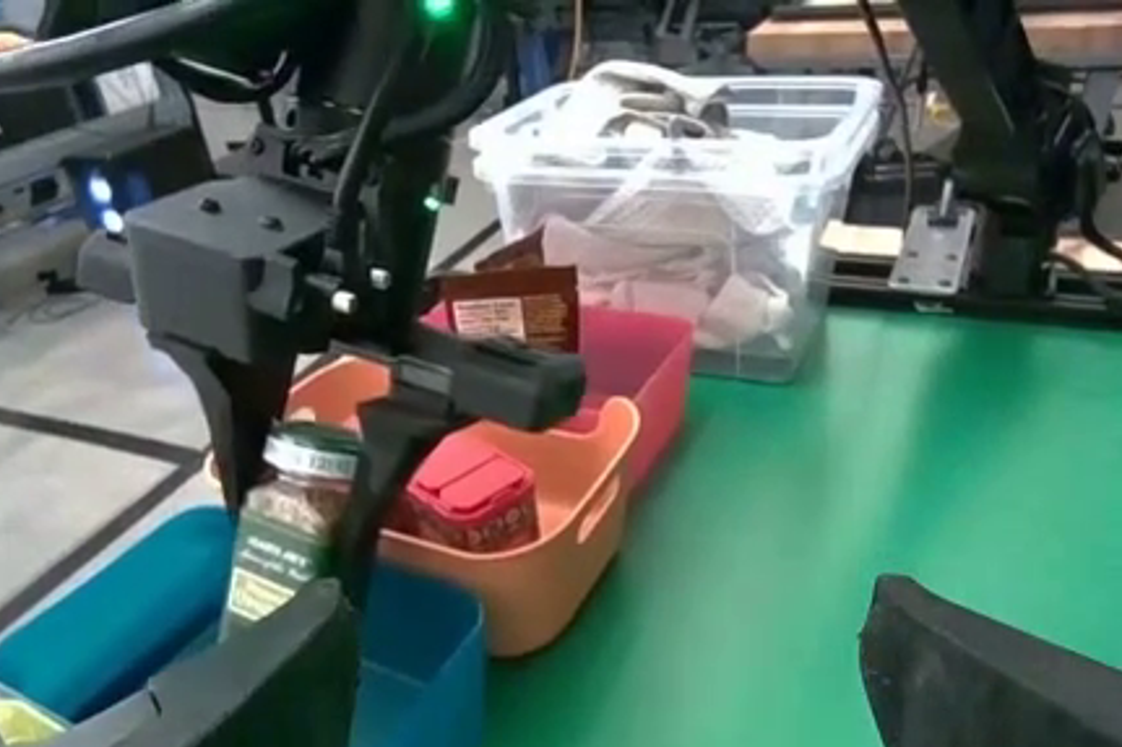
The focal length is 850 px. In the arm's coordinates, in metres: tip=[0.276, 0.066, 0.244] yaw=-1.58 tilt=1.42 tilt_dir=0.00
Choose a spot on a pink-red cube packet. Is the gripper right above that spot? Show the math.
Pink-red cube packet: at (467, 488)
Going straight down, the gripper lands: below the image
Gap right in the image ≈ -0.050 m
Gap up in the image ≈ 0.265 m
Image right, in the arm's axes = (cos(yaw), sin(yaw)) = (cos(-1.58), sin(-1.58)) = (-0.009, -1.000)
Image up, in the arm's axes = (-sin(yaw), cos(yaw)) = (1.000, -0.009)
Move = gap right × image right + gap up × image up = -0.050 × (-0.009, -1.000) + 0.265 × (1.000, -0.009) = (0.265, 0.048) m
New position = tip + move = (0.276, 0.066) + (0.265, 0.048) = (0.541, 0.114) m
Distance to move = √(0.265² + 0.048²) = 0.269 m
Lined up (within 0.02 m)? 0.269 ≥ 0.02, so no
